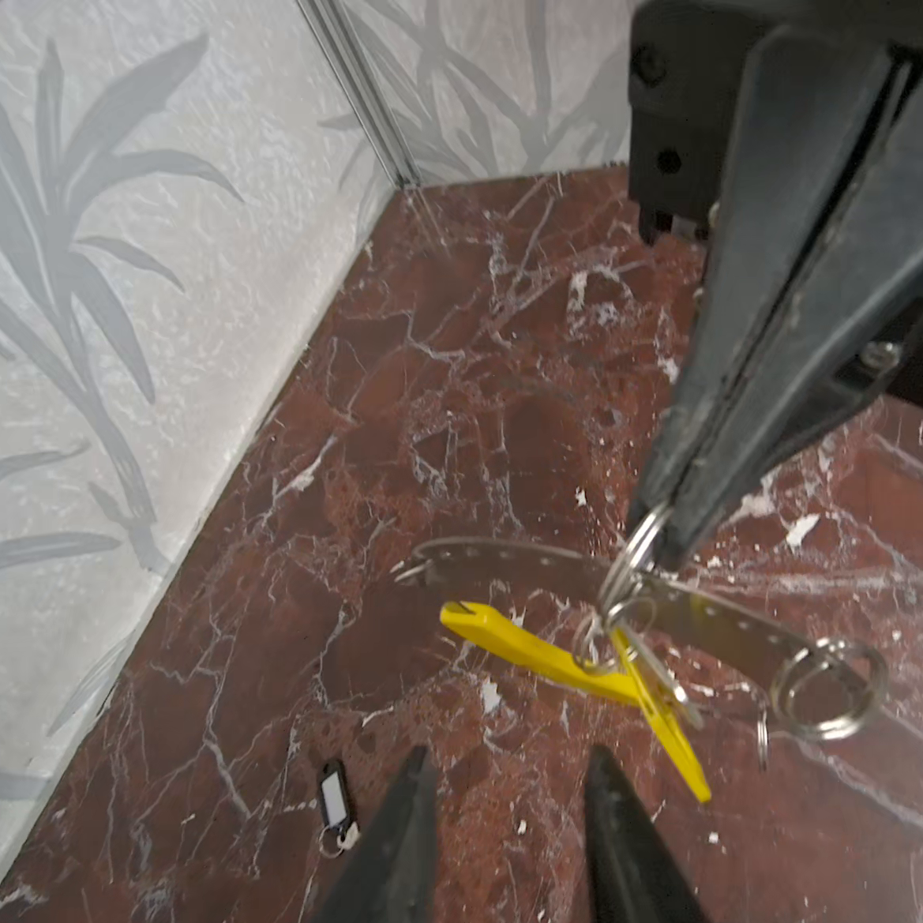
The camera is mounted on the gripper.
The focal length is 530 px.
In the tool frame, the up-or-down offset from the tool line to the black-fob key is 27.8 centimeters down.
The along-axis distance from the fingertips to the black-fob key works out to 18.1 centimeters.
To line up with the black-fob key, the gripper must shift left.
